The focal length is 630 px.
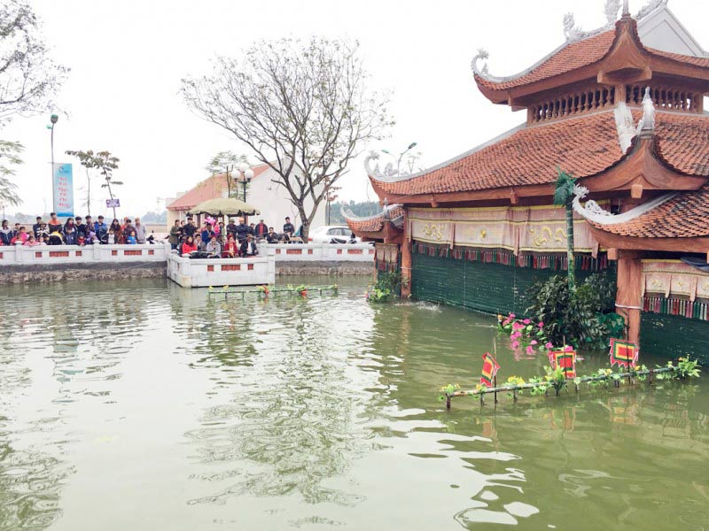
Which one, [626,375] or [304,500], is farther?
[626,375]

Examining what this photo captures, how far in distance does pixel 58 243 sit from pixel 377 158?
14.3 metres

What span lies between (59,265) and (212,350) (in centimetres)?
1493

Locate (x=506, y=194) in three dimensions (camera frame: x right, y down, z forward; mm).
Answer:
(3094, -1452, 12750)

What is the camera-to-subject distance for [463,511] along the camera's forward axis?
5258mm

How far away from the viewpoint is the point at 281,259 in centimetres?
2698

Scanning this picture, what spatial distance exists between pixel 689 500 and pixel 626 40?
941 centimetres

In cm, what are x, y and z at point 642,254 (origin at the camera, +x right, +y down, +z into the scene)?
(464, -18, 1010)

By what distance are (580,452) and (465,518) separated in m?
1.96

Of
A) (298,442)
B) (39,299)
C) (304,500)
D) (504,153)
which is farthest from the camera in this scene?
(39,299)

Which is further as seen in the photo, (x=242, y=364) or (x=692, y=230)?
(x=242, y=364)

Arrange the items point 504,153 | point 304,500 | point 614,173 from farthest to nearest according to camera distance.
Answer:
point 504,153 → point 614,173 → point 304,500

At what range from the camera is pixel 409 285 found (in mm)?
17969

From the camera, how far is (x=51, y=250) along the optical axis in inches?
922

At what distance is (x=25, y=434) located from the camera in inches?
281

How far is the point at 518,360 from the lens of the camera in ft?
34.8

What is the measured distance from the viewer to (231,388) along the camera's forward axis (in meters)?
8.95

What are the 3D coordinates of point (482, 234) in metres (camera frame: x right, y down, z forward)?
(2.96, -0.71, 14.49)

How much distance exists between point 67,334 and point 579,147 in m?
11.1

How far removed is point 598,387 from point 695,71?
8.42 meters

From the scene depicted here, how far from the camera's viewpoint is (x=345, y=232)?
33969mm

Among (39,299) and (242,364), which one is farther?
(39,299)

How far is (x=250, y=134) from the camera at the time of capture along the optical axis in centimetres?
3048
